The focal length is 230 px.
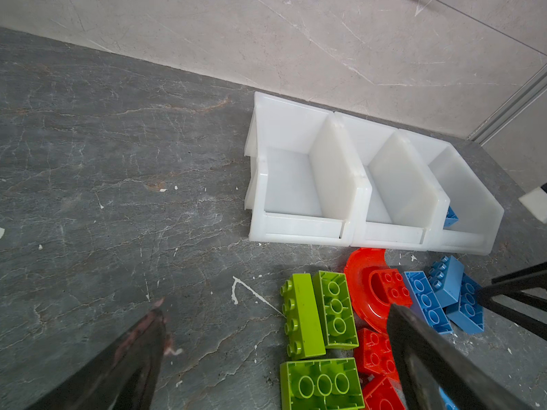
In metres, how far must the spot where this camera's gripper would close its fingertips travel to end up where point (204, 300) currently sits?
0.14

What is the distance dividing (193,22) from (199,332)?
460 mm

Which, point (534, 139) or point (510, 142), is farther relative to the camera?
point (510, 142)

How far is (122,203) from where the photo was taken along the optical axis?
0.25 meters

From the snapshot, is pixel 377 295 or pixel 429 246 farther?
pixel 429 246

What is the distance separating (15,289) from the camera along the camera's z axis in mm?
185

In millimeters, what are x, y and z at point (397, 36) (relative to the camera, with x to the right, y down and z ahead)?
(260, -331, 461)

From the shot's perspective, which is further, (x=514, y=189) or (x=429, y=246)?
(x=514, y=189)

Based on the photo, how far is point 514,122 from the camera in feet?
2.01

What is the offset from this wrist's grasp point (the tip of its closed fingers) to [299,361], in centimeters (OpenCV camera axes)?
(2.0, 7.1, 9.4)

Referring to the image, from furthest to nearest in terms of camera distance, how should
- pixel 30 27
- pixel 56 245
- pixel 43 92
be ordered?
pixel 30 27, pixel 43 92, pixel 56 245

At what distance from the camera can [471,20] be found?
0.46m

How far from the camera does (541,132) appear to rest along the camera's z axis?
0.56m

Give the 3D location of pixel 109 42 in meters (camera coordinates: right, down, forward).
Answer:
(-0.293, -0.272, 0.407)

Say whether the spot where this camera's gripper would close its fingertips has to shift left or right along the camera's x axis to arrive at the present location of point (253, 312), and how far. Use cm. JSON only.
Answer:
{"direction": "left", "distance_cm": 2.1}

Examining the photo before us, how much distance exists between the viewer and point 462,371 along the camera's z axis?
0.06 metres

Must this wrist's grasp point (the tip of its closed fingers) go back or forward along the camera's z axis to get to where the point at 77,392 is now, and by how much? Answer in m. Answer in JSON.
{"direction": "back", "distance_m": 0.037}

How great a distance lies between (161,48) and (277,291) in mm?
455

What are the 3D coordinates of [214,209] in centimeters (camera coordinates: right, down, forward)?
(-7.0, 0.5, 27.5)

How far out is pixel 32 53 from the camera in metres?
0.34

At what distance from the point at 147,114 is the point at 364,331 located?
37.8cm

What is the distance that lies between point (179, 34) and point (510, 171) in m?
0.89

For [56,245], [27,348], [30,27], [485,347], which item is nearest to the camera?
[27,348]

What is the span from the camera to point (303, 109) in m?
0.33

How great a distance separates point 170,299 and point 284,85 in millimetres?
457

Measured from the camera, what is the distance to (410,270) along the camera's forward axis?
1.030 ft

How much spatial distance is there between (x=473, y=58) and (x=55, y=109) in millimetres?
810
